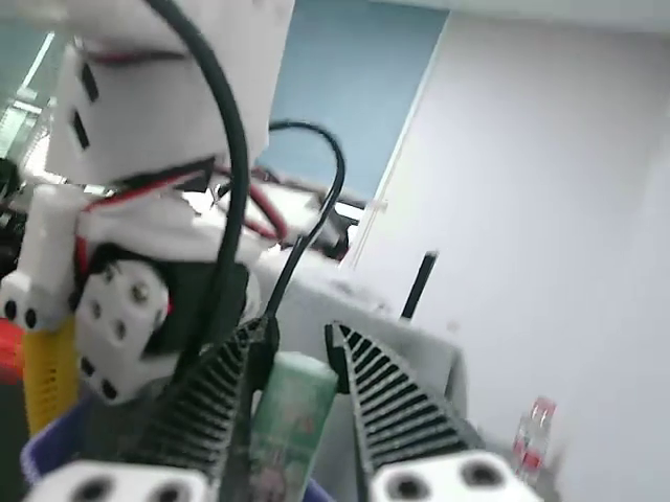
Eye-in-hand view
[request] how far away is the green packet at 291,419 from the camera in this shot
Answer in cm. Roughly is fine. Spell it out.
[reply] Twelve centimetres.
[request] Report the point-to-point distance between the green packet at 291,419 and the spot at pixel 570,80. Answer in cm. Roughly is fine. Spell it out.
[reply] Two hundred forty-nine centimetres.
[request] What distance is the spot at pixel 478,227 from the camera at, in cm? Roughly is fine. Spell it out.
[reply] Two hundred eleven centimetres.
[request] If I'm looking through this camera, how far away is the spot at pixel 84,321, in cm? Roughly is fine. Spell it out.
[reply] Thirteen centimetres.
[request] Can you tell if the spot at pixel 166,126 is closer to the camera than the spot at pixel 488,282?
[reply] Yes.
